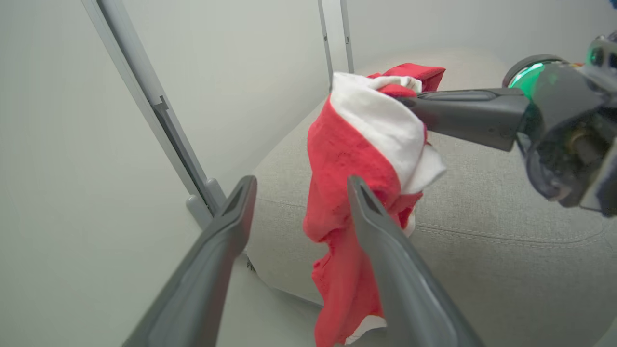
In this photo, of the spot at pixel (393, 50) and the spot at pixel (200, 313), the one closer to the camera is the spot at pixel (200, 313).
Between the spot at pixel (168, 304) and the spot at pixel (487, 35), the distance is 53.0 inches.
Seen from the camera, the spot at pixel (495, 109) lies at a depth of 4.6 inches.
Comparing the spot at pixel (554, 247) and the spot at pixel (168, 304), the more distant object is the spot at pixel (554, 247).
